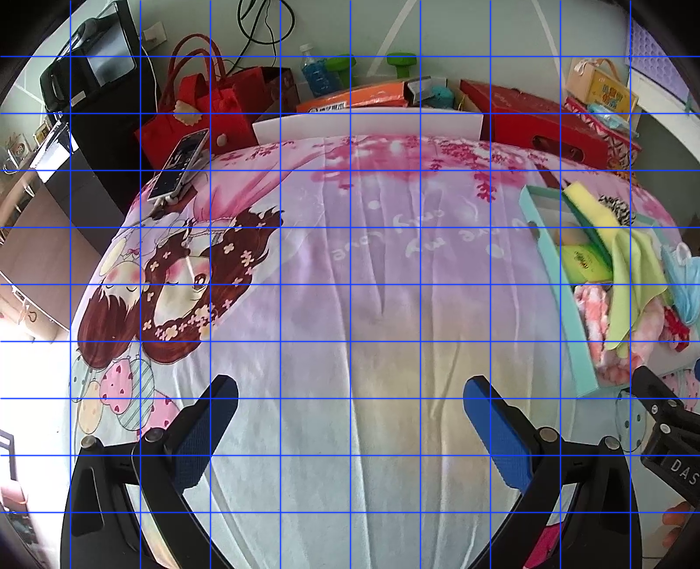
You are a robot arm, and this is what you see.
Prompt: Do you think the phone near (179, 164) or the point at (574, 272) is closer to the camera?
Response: The point at (574, 272).

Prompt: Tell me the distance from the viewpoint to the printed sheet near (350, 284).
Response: About 0.221 m.

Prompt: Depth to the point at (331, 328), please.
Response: About 0.202 m.

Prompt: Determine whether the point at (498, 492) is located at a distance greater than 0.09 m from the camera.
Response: Yes.

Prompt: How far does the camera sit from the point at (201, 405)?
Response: About 0.080 m.

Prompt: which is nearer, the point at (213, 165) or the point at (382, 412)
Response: The point at (382, 412).

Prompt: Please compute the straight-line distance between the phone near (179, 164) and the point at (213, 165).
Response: About 0.064 m.

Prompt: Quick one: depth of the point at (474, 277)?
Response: About 0.213 m.

